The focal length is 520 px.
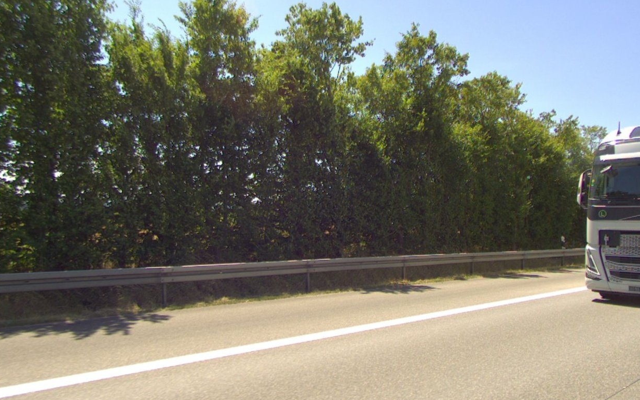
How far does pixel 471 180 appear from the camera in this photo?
23313mm

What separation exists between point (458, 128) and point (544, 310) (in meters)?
13.8

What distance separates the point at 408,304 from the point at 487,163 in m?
15.8

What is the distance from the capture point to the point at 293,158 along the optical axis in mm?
15893

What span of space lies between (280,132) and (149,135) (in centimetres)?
413

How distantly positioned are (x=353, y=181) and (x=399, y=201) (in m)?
2.68

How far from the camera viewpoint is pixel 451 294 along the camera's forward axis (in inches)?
470

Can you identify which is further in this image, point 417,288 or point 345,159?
point 345,159

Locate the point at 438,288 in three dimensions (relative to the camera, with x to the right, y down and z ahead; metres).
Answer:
(2.99, 2.17, 13.32)

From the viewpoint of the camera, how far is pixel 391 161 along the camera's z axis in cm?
2016

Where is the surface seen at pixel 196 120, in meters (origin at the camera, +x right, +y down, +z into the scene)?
(-3.44, -2.14, 14.25)

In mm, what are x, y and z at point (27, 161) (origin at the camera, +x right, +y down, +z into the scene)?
(-6371, -822, 10819)

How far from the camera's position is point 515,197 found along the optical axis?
27021mm

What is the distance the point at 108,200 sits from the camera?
12.0m

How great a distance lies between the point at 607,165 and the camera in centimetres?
1220

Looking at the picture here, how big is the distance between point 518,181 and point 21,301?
923 inches

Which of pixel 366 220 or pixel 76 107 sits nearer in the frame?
pixel 76 107

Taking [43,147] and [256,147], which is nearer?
[43,147]

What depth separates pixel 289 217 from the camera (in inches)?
611

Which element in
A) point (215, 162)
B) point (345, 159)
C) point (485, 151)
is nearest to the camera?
point (215, 162)

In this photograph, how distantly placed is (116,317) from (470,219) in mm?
18496

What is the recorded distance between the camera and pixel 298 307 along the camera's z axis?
9.71m

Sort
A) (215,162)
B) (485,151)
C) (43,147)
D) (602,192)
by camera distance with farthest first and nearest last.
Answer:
(485,151)
(215,162)
(602,192)
(43,147)
